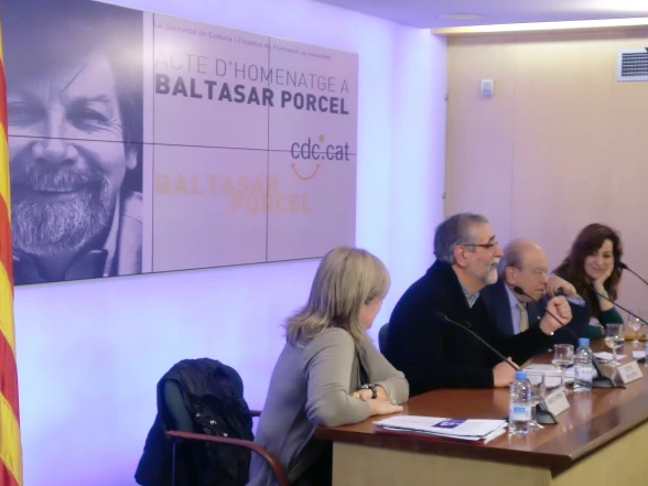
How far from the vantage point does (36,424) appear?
3763 millimetres

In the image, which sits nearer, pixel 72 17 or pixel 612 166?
pixel 72 17

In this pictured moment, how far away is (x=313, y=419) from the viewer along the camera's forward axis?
2769 mm

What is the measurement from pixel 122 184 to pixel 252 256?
951 millimetres

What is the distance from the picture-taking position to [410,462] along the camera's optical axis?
2.62 m

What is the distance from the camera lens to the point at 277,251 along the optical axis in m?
4.99

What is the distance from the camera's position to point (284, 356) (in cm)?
302

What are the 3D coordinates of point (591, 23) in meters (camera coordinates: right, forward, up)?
(1.65, 5.99, 1.35)

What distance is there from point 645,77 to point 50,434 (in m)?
4.02

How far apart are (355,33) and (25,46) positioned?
2416 mm

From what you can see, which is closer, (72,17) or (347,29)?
(72,17)

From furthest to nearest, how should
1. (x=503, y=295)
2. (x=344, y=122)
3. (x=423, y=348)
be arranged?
(x=344, y=122)
(x=503, y=295)
(x=423, y=348)

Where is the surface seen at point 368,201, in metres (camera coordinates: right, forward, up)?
(0.27, 5.84, 0.25)

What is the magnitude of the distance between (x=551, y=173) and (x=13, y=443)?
4.01 metres

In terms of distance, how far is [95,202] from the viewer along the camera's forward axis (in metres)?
3.95

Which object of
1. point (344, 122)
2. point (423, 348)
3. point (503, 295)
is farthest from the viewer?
point (344, 122)

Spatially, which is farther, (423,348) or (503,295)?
(503,295)

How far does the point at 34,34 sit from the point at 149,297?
1.23 meters

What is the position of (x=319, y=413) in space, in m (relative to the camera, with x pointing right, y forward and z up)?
(-0.01, 2.75, -0.48)

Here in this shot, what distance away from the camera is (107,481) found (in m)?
4.13

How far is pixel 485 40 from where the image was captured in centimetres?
638

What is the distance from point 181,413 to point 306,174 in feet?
7.27

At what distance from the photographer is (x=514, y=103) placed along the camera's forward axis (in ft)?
20.7
